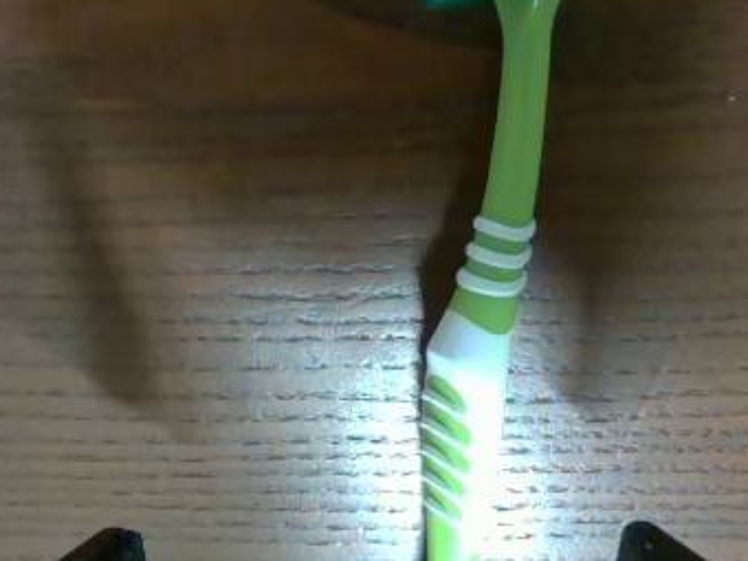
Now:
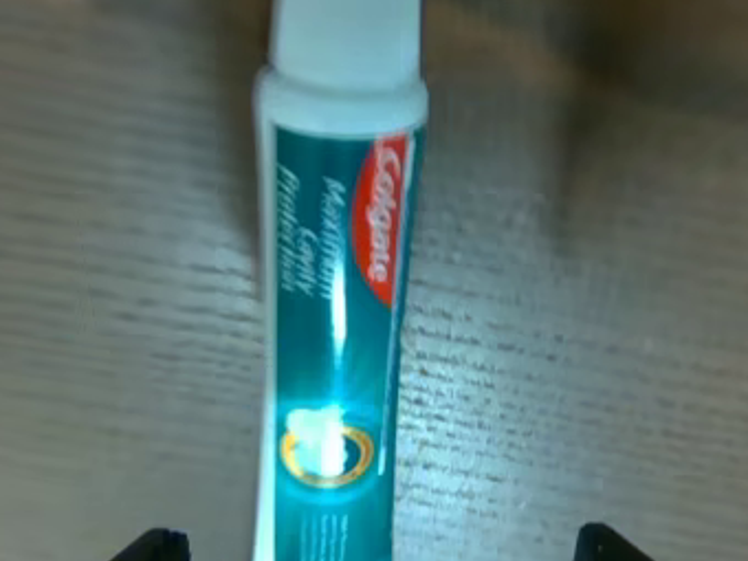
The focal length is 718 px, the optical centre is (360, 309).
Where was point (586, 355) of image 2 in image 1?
[36, 406]
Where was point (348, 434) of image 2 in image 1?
out of view
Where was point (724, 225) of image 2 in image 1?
[87, 233]
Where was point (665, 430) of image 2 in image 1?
[174, 474]
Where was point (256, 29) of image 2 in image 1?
out of view
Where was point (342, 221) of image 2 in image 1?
out of view
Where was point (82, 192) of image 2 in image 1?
out of view
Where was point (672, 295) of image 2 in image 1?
[82, 322]
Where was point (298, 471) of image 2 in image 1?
out of view
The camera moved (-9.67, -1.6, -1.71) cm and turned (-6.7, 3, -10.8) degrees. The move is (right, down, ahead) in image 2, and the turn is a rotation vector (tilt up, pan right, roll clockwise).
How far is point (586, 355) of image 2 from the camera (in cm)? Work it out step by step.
In image 1: (36, 406)
Lens distortion: small
Corrected for the turn = (36, 406) rotated by (6.7, -3, 10.8) degrees = (-14, 256)
Shift in x = -14 - 586 = -600 px
Pixels from centre = -14 - 360 = -374 px
Depth = (focal length * move right - pixels from centre * move ahead) / shift = (718 * (-9.67) - (-374) * (-1.71)) / (-600) = (-6943.06 - 639.54) / (-600) = -7582.6 / (-600) = 12.6 cm
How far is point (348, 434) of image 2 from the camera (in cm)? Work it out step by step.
In image 1: out of view, so can't triangulate
Estimated depth ~ 11.4 cm
